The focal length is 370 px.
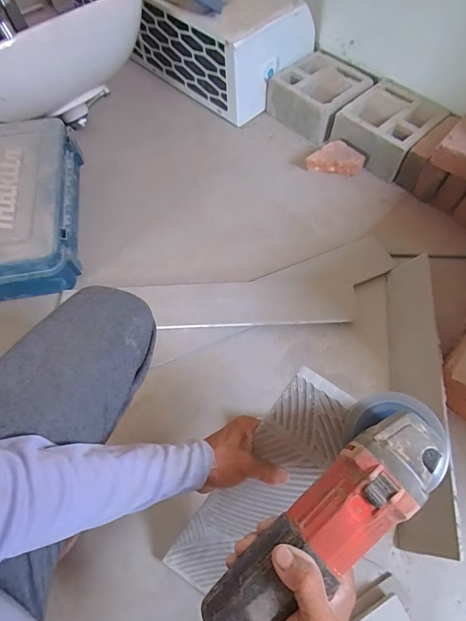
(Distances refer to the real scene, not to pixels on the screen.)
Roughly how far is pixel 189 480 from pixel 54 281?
20.45 inches

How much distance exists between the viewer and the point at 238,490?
0.46m

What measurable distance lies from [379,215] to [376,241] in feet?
0.28

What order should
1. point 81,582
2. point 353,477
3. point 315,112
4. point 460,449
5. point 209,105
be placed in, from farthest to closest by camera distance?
point 209,105
point 315,112
point 460,449
point 81,582
point 353,477

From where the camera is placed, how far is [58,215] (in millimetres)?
747

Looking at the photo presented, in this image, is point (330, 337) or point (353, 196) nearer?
point (330, 337)

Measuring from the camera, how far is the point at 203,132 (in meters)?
1.01

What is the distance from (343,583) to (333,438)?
13.1cm

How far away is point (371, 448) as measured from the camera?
307 mm

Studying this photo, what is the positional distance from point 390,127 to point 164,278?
2.124ft

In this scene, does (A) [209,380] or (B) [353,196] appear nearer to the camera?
(A) [209,380]

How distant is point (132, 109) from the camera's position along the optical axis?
44.24 inches

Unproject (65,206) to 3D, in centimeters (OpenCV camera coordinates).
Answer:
(-34.8, -21.6, 77.3)

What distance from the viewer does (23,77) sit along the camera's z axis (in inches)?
29.60

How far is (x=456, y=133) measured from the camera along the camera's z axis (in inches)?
30.27

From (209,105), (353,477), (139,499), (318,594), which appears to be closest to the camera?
(318,594)

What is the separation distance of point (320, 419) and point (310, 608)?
175 mm

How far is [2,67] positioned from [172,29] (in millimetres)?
474

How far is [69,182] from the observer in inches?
32.49

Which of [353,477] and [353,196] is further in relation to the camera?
[353,196]

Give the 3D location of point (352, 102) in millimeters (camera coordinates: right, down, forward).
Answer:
(300, -521, 932)

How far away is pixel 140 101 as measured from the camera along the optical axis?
1.13 meters

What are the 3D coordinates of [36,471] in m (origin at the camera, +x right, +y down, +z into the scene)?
(-0.166, 0.136, 0.314)
